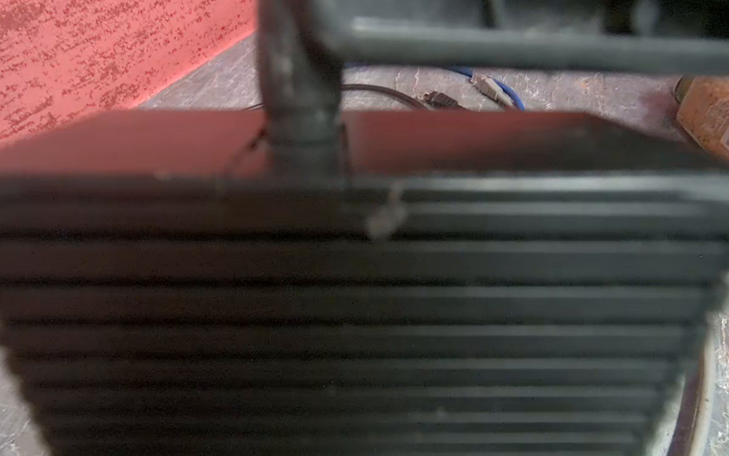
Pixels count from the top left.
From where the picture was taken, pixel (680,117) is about 36.9 cm away.
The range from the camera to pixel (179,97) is 50.5 cm.
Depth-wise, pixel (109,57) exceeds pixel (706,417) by 25.0 cm.
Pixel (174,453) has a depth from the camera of 4.6 cm.
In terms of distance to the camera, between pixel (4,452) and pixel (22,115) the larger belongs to pixel (22,115).
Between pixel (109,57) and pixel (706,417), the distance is 62.4 cm.
